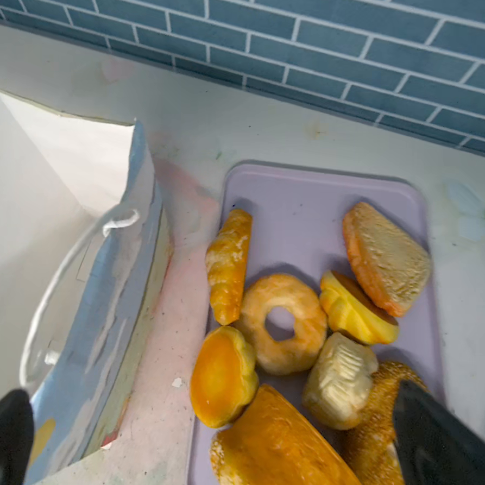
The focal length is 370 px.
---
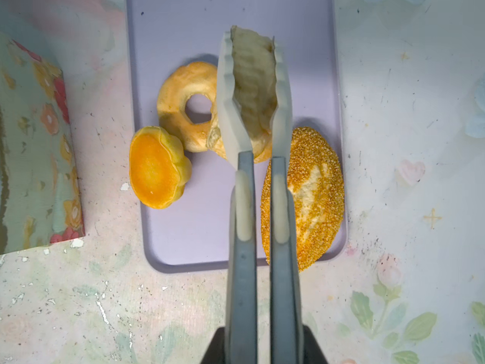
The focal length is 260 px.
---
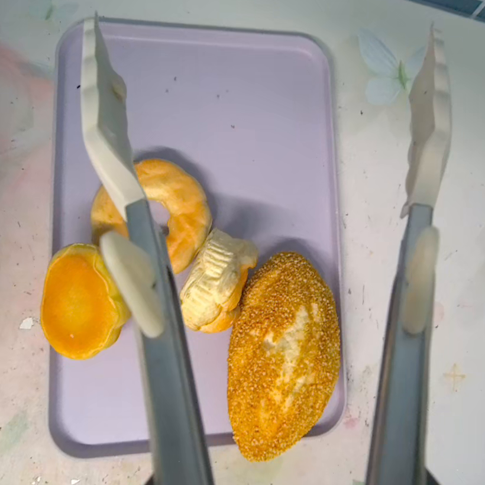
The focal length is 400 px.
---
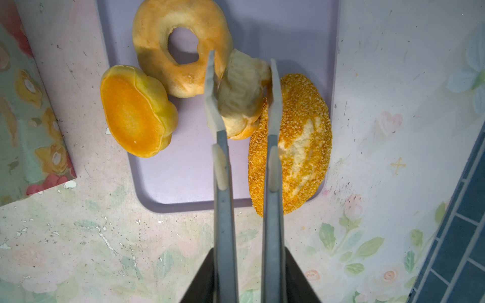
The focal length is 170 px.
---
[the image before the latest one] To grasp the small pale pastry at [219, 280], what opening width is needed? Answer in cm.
Roughly 4.4 centimeters.

